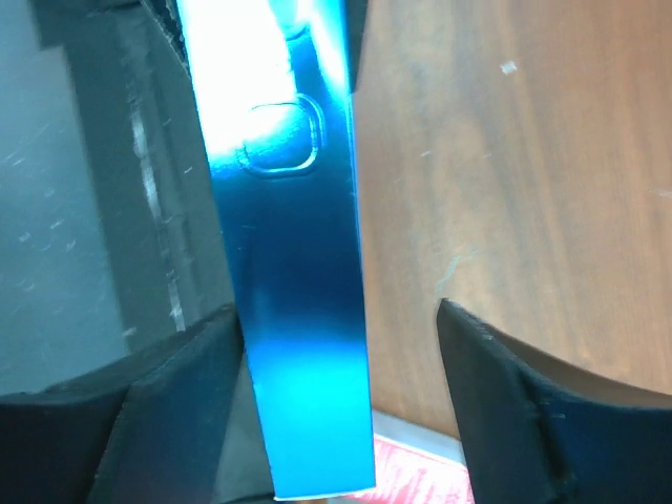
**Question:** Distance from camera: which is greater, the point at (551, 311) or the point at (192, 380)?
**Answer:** the point at (551, 311)

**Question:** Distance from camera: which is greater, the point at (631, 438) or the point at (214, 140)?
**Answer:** the point at (214, 140)

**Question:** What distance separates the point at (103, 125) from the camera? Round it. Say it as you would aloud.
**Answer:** thirty-three centimetres

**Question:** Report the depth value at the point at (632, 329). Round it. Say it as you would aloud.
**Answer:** thirty-two centimetres

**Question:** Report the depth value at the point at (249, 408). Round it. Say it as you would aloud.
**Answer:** thirty-four centimetres

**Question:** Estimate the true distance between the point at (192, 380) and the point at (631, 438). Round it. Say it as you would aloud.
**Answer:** nine centimetres

